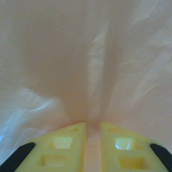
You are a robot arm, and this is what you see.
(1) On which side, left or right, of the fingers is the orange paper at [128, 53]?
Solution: Right, that's it.
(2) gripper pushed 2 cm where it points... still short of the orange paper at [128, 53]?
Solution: No
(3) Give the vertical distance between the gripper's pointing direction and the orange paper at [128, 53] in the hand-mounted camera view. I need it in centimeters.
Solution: You need 4.9 cm up.
